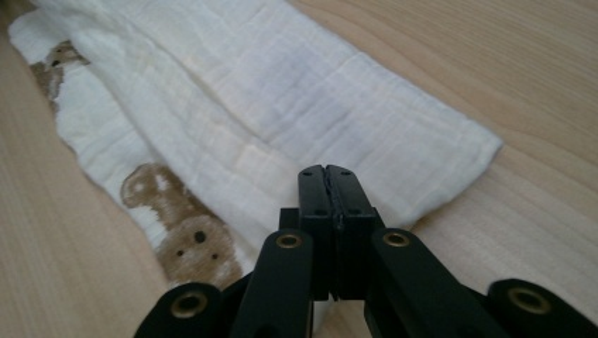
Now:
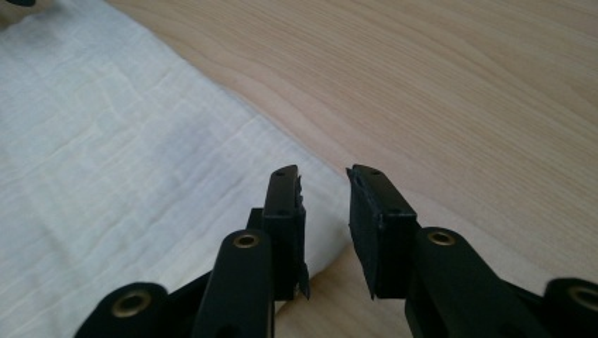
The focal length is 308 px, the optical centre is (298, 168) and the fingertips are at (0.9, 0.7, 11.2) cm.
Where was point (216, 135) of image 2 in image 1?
[317, 70]
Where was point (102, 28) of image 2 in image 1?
out of view
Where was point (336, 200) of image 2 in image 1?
[458, 134]
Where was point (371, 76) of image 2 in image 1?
[478, 18]
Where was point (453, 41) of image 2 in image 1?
out of view
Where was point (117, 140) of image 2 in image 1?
[214, 73]
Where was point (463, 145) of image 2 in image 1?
[592, 91]
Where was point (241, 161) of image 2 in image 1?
[346, 95]
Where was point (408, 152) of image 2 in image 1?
[525, 96]
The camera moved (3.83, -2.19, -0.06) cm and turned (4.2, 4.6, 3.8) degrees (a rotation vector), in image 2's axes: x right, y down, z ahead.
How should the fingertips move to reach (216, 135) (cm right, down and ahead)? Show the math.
In image 1: (317, 70)
Lens distortion: small
Without the rotation = (317, 70) rotated by (-4.2, -4.6, -3.8) degrees = (286, 94)
Parallax in x = 286 - 216 = 70 px
Pixels from centre = 286 - 298 = -12 px
Depth = (focal length · move right - pixels from centre · move ahead) / parallax = (308 · 3.83 - (-12) · (-0.06)) / 70 = (1179.64 - 0.72) / 70 = 1178.92 / 70 = 16.8 cm
Right of the camera = (x - centre x) · depth / focal length = (216 - 298) · 16.8 / 308 = -4.5 cm
Down from the camera = (y - centre y) · depth / focal length = (135 - 168) · 16.8 / 308 = -1.8 cm
From the fingertips = (right, down, depth) - fingertips = (-4.5, -1.8, 16.8) - (0.9, 0.7, 11.2) = (-5.4, -2.5, 5.6) cm
Between the fingers? no
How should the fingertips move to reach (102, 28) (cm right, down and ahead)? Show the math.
In image 1: out of view, so can't triangulate
Depth by eye ≈ 22.8 cm
Right of the camera ≈ -14.7 cm
Down from the camera ≈ -10.5 cm
From the fingertips = (right, down, depth) - fingertips = (-14.7, -10.5, 22.8) - (0.9, 0.7, 11.2) = (-15.6, -11.2, 11.6) cm
Between the fingers? no
